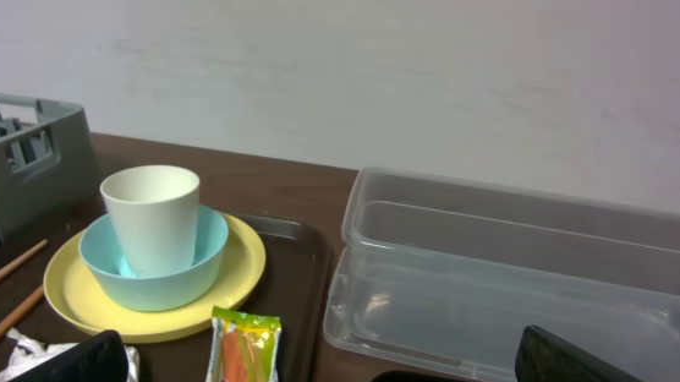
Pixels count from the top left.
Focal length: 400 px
[request] Is the light blue dish located at <163, 293> positioned on the right or on the left of the white napkin located at <29, 355>, as seen in the image?
[reply] Right.
[request] Image-space vertical direction needed to move the light blue dish located at <163, 293> onto the white napkin located at <29, 355>: up or down?
[reply] Down.
